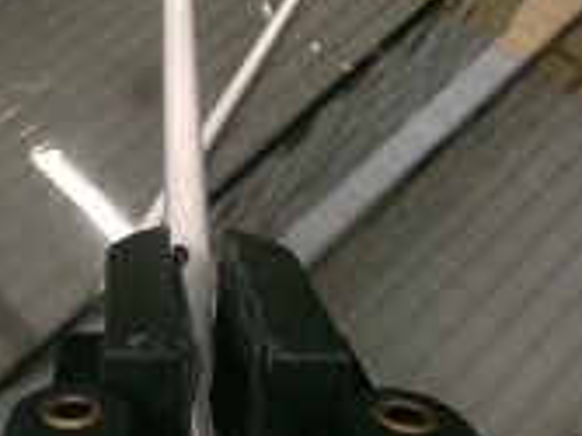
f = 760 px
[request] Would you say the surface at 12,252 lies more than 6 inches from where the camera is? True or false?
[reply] True.
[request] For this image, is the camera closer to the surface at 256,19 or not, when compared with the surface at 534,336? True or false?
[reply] False.
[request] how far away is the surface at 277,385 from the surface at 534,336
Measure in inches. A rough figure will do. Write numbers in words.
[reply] Eight inches.
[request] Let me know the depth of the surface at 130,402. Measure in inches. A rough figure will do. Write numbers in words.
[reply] Three inches.
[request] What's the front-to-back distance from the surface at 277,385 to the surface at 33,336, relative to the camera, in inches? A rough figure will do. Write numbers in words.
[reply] Six inches.
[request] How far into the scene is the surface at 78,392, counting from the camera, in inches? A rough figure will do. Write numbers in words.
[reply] Three inches.
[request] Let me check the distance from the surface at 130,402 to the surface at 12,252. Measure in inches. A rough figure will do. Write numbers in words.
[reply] Seven inches.
